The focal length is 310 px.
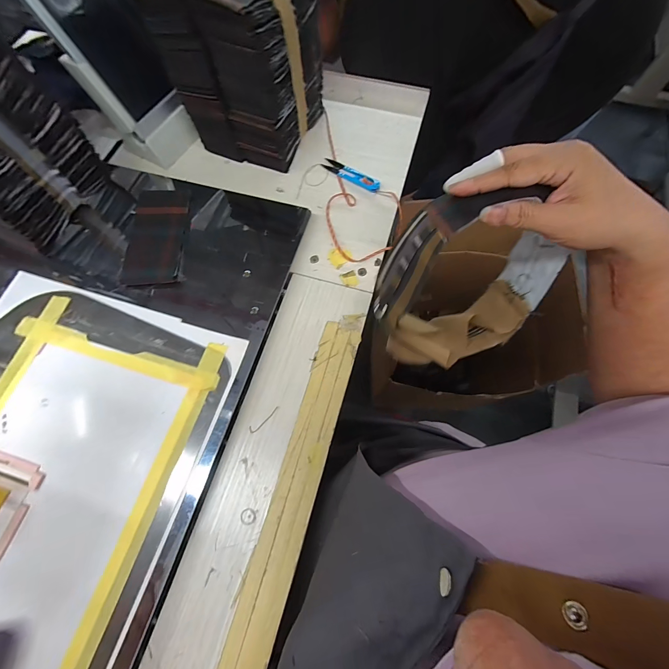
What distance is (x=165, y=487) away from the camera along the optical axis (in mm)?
310

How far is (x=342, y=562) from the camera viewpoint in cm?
24.7

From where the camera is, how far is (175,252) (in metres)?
0.399

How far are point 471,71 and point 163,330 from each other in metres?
0.730

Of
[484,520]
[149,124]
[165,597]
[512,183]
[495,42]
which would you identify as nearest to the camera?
[484,520]

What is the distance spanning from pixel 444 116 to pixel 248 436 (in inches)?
29.18

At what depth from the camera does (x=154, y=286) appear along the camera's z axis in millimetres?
386

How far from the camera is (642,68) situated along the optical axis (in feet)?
4.550

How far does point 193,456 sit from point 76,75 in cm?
47.3

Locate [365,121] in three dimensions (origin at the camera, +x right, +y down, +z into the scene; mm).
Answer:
(52, -353, 505)

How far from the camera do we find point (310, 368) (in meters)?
0.371

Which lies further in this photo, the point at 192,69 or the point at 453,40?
the point at 453,40

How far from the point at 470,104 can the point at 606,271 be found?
56.7 centimetres

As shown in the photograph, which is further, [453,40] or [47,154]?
[453,40]

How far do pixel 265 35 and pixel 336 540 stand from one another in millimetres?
505

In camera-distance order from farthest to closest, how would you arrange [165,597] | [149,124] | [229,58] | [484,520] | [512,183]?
[149,124] > [229,58] > [165,597] > [512,183] > [484,520]

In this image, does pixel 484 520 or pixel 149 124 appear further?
pixel 149 124

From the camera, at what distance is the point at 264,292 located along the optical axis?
0.383m

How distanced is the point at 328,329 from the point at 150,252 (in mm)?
250

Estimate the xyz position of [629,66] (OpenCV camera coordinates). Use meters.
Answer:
(0.561, -0.510, 0.581)

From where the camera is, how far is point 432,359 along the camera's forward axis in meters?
0.369

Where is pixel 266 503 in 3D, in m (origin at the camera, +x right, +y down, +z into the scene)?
(-0.072, 0.179, 0.323)

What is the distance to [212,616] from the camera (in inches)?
11.36
